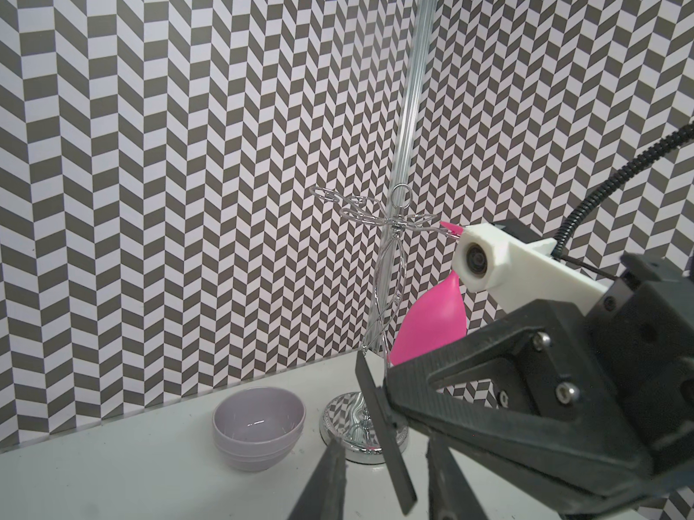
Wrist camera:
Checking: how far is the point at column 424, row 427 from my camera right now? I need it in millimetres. 105
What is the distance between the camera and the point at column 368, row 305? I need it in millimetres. 841
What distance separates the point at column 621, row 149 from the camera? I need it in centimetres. 45.2
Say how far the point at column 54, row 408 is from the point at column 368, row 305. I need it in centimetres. 63.5
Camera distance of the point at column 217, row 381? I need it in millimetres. 575
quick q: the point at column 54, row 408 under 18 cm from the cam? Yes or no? no
